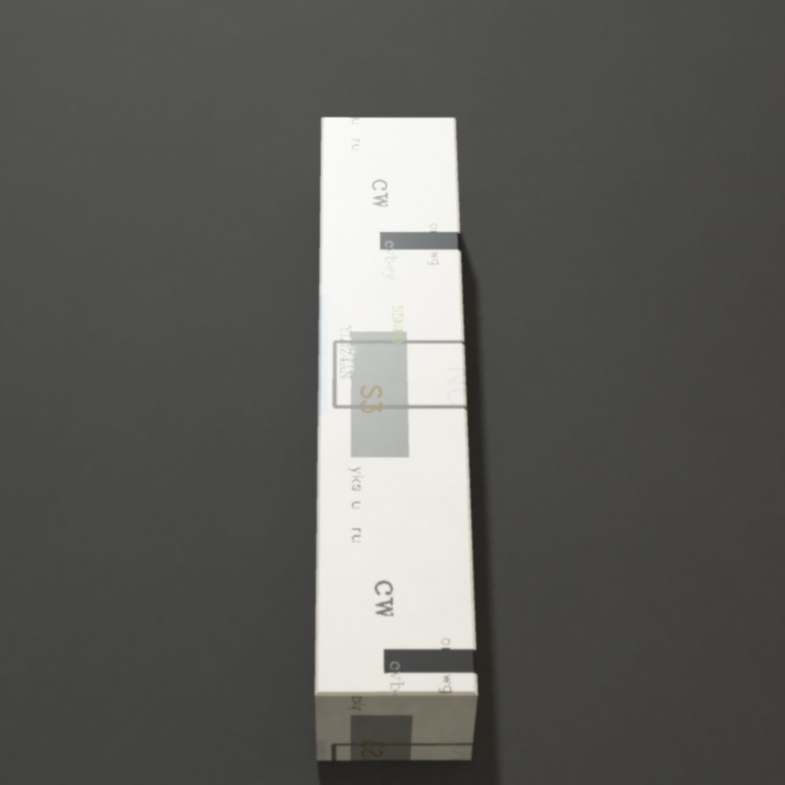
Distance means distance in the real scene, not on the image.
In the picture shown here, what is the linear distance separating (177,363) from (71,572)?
0.077 metres

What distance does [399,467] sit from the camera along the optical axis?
574mm

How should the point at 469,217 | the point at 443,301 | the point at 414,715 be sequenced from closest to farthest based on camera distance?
the point at 414,715 → the point at 443,301 → the point at 469,217

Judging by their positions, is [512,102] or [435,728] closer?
[435,728]

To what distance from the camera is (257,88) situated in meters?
0.707

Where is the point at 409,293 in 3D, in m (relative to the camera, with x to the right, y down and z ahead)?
(0.005, -0.028, 0.609)

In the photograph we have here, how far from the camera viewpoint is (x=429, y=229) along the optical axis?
2.043 feet

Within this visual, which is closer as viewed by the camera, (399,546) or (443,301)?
(399,546)

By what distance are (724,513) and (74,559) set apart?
0.610 feet

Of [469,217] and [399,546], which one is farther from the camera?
[469,217]

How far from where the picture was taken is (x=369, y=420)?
1.913 feet

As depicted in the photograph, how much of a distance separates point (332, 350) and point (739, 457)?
12.5 centimetres

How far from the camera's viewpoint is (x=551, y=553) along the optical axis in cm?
60.4

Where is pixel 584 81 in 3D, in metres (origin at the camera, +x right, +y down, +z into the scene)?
(0.064, -0.104, 0.711)

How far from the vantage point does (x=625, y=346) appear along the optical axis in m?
0.647

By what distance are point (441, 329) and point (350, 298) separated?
0.028 m

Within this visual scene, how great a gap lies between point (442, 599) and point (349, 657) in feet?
0.096

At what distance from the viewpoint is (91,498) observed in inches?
24.10

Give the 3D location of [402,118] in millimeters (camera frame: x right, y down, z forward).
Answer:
(3, -83, 648)

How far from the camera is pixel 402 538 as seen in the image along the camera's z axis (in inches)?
22.10

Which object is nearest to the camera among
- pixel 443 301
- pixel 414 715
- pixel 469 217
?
pixel 414 715

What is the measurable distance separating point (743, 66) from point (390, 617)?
0.872ft

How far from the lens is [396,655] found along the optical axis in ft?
1.775
